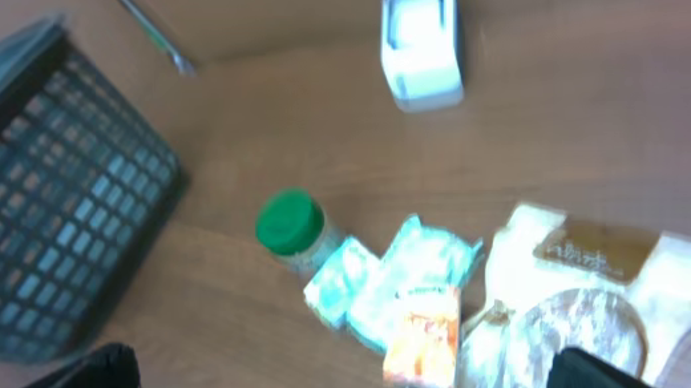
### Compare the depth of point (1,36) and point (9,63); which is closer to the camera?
point (9,63)

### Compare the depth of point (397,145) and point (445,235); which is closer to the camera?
point (445,235)

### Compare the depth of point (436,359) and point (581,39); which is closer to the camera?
point (436,359)

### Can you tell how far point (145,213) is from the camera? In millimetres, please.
621

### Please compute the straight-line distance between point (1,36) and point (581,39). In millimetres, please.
968

